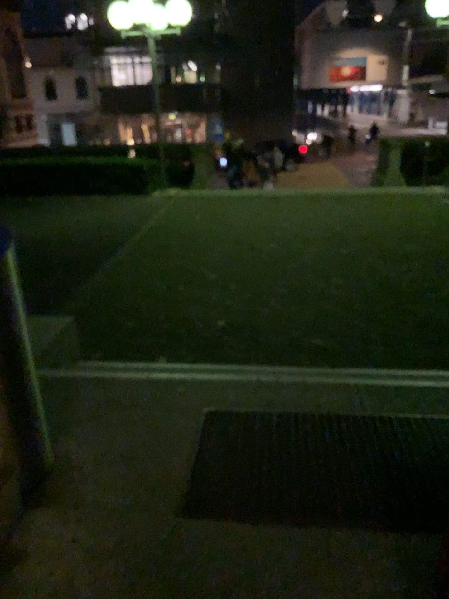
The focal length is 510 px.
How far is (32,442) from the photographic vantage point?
2062mm

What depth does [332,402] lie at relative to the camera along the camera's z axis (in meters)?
2.59

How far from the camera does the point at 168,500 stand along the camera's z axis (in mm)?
1979

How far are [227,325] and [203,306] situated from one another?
0.49 metres

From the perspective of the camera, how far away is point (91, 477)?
6.98 ft

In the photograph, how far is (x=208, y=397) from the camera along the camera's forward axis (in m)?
2.69

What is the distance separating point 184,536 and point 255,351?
2.33 metres

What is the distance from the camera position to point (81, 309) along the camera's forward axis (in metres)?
4.91

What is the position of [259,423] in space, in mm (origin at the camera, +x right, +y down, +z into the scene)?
(173, 626, 2432)

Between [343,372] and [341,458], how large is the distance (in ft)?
2.72

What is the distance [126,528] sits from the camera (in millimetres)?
1844

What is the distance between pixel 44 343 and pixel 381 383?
215cm

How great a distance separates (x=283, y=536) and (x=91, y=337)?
9.58 ft

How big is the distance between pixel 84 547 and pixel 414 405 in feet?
5.44

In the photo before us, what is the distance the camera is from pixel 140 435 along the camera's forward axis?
94.4 inches

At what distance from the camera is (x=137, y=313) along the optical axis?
15.7 feet

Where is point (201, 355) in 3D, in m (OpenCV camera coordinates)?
(-0.18, 0.49, 3.98)

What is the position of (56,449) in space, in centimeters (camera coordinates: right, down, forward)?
(-76, 71, 231)
